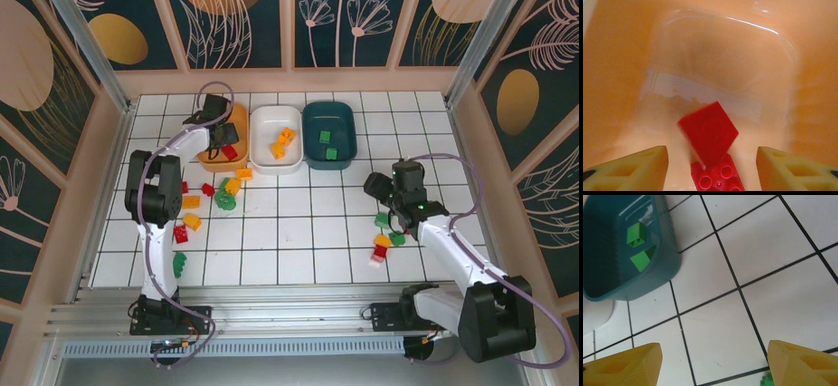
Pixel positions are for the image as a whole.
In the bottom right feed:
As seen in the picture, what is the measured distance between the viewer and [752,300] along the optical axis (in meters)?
0.198

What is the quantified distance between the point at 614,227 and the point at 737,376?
38.0 cm

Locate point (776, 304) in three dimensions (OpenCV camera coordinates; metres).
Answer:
(0.078, 0.014, 0.185)

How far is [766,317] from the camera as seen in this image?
0.186 meters

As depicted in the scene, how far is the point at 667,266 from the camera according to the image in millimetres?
222

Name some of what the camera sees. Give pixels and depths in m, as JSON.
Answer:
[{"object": "teal container", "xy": [642, 278], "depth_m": 0.203}]

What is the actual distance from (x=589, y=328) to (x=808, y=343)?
346mm

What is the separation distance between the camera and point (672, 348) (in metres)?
0.229

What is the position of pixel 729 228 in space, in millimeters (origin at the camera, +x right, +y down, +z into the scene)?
(29, -96, 235)

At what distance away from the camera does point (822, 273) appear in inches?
6.80

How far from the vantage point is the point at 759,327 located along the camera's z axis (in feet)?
0.616

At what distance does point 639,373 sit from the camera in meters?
0.067

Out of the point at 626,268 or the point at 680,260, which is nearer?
the point at 680,260

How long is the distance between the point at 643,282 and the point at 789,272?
19.0 cm

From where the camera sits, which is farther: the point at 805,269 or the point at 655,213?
the point at 655,213

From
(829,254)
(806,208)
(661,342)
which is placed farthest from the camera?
(661,342)

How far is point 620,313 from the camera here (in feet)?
0.959

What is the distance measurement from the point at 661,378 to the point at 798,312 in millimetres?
204
